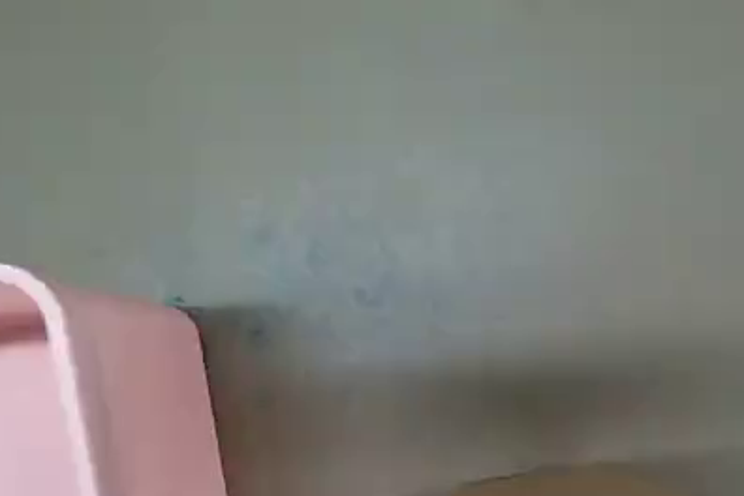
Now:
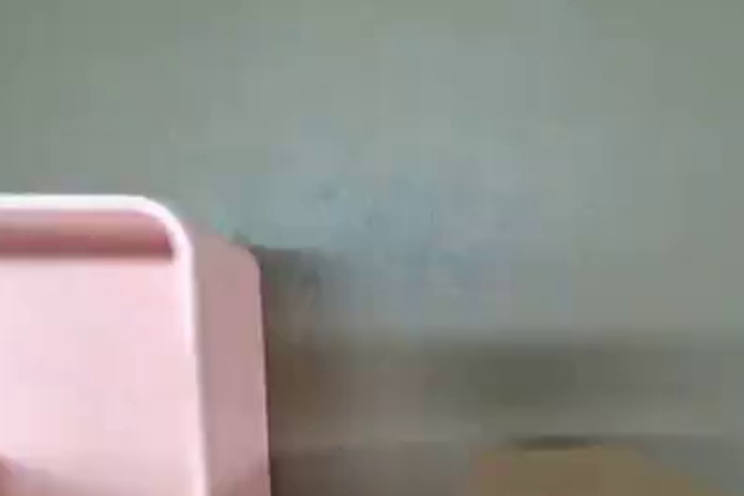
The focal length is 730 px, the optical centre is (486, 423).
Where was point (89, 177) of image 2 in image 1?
[4, 252]
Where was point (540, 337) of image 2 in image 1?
[521, 363]
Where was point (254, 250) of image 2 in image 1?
[189, 311]
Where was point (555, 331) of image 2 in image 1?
[537, 354]
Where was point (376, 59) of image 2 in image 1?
[298, 81]
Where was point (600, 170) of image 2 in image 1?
[563, 167]
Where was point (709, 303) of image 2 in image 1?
[709, 300]
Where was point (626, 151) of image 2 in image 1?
[589, 142]
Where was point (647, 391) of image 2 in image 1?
[652, 409]
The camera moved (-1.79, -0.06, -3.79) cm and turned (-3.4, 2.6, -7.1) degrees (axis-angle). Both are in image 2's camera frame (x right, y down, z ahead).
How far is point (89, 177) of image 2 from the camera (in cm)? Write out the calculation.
Same point in image 1: (4, 252)
Lens distortion: small
Corrected for the turn = (4, 252) rotated by (3.4, -2.6, 7.1) degrees = (-25, 136)
Parallax in x = -25 − 89 = -114 px
Pixels from centre = -25 − 486 = -511 px
Depth = (focal length × move right − pixels from centre × move ahead) ÷ parallax = (730 × (-1.79) − (-511) × (-3.79)) ÷ (-114) = (-1306.7 − 1936.69) ÷ (-114) = -3243.39 ÷ (-114) = 28.5 cm
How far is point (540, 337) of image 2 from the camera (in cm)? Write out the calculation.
Same point in image 1: (521, 363)
Lens distortion: small
Corrected for the turn = (521, 363) rotated by (3.4, -2.6, 7.1) degrees = (498, 322)
Parallax in x = 498 − 540 = -42 px
Pixels from centre = 498 − 486 = 12 px
Depth = (focal length × move right − pixels from centre × move ahead) ÷ parallax = (730 × (-1.79) − 12 × (-3.79)) ÷ (-42) = (-1306.7 − (-45.48)) ÷ (-42) = -1261.22 ÷ (-42) = 30.0 cm
